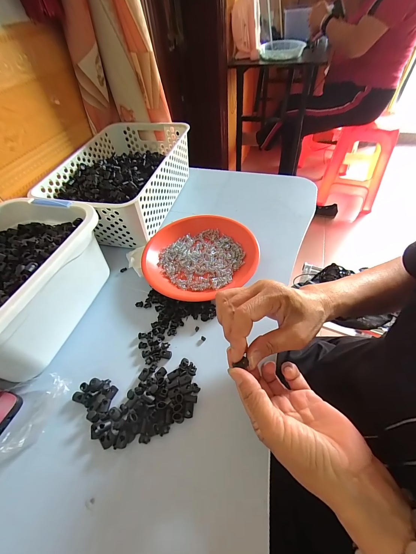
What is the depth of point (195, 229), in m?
0.41
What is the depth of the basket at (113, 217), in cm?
51.4
